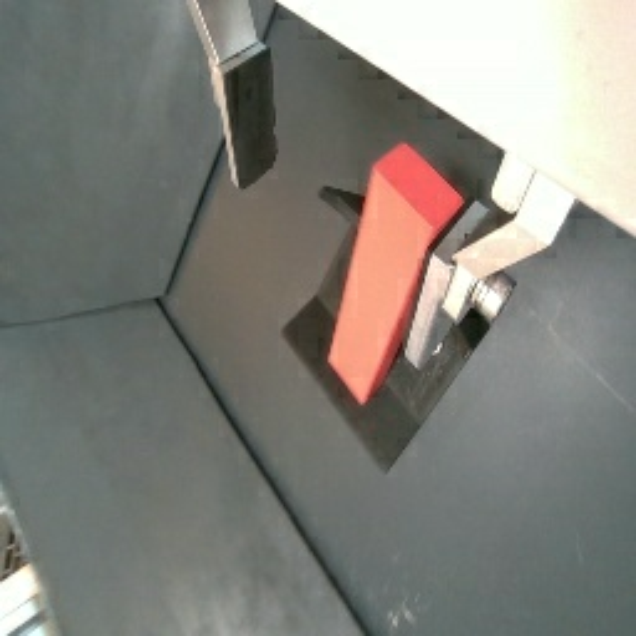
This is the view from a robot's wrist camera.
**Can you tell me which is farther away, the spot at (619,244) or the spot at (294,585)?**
the spot at (294,585)

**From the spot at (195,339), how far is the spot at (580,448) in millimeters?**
364 mm

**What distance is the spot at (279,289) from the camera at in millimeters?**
370 mm

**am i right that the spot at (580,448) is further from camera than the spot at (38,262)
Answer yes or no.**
no

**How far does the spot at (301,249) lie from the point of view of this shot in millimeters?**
353 mm

